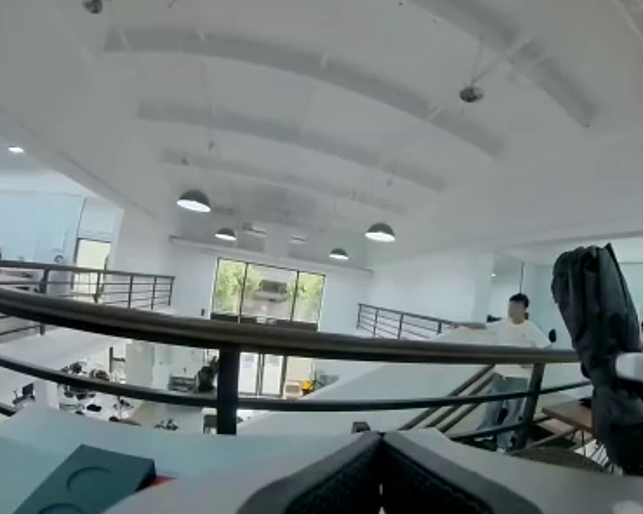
- farther of the surface at <551, 183> and the surface at <178, 183>: surface at <178, 183>
- camera depth of the surface at <417, 92> (centimetres): 288
- depth excess of the surface at <294, 233> over the surface at <489, 388> (centimetres): 424
- the surface at <480, 171> z distance from camera (centimetres): 378
